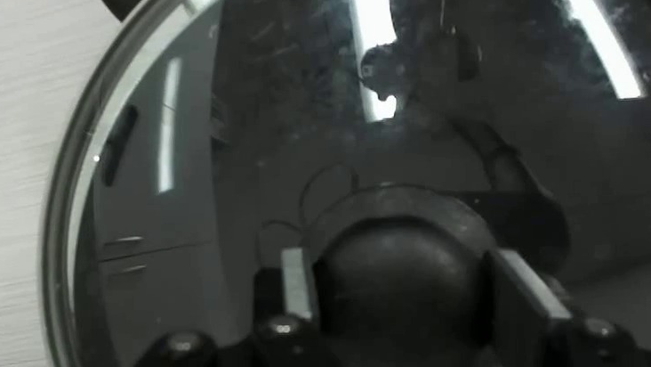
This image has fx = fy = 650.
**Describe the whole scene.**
A round, glossy dark lid with a rim fills most of the view, resting over a pale surface. A black knob stands up from it between two gripper fingers. Bright strip lights and what look like cabinet doors are reflected in the shiny surface.

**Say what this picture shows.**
A close view of a dark, shiny round lid with a black knob between the fingers of a gripper.

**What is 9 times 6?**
It is 54.

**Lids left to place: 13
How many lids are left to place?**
There are 13 lids left to place.

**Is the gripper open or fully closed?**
The gripper is open, with its fingers apart on either side of a black knob.

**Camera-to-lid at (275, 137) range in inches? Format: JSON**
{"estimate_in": 8}

